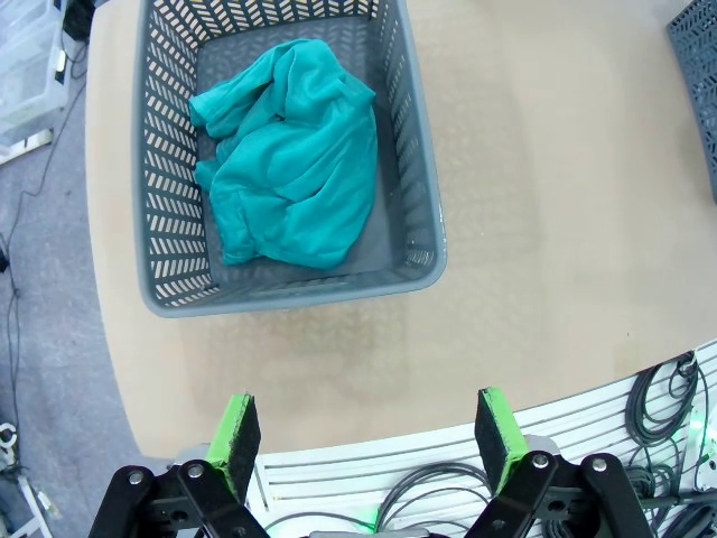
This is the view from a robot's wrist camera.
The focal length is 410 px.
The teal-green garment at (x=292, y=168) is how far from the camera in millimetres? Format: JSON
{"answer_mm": 329}

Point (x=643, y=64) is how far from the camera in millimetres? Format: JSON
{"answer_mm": 389}

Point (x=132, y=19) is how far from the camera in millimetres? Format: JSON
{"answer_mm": 388}

